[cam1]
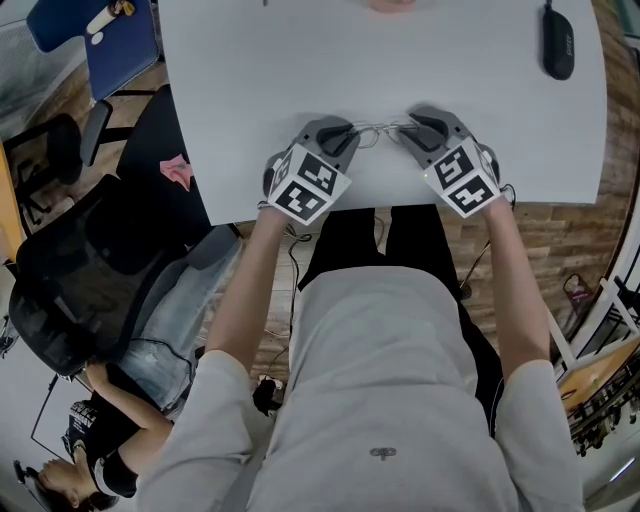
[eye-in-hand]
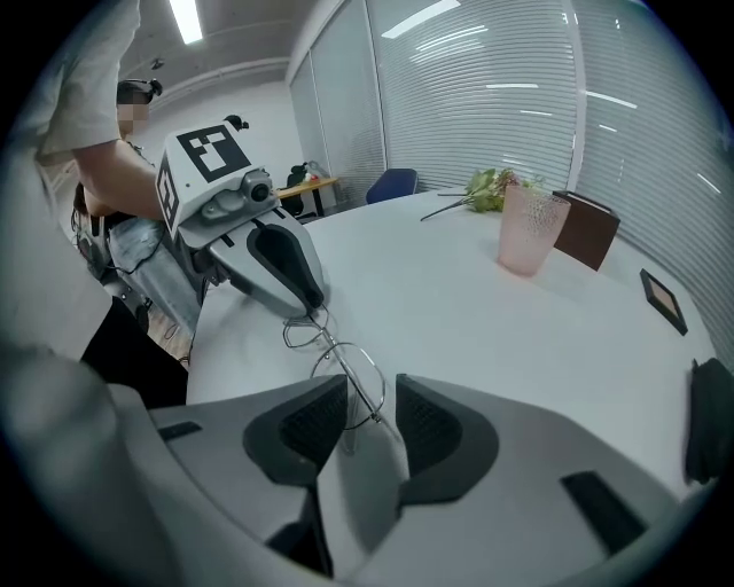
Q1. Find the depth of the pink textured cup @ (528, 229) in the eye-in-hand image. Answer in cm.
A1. Looks like 14.4 cm.

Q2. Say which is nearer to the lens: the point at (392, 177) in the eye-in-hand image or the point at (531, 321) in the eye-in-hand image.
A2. Pretty sure it's the point at (531, 321) in the eye-in-hand image.

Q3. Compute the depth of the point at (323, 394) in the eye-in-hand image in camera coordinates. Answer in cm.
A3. Roughly 8.1 cm from the viewpoint.

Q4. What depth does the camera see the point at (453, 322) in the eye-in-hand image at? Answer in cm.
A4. Approximately 14.7 cm.

